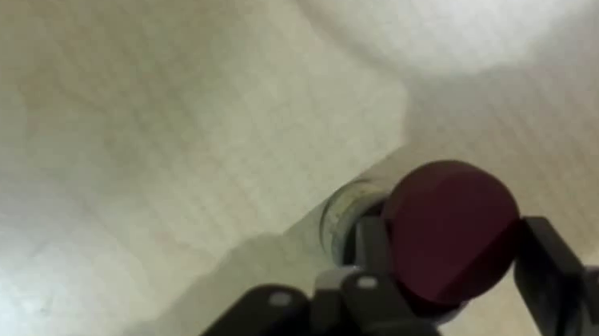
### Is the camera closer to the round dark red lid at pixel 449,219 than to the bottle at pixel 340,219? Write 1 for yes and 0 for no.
1

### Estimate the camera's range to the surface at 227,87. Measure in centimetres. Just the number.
25.8

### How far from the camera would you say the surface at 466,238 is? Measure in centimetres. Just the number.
16.3

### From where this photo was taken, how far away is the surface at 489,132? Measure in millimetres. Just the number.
270

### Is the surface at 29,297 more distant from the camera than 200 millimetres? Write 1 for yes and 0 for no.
1

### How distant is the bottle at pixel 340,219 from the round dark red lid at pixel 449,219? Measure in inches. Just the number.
3.6

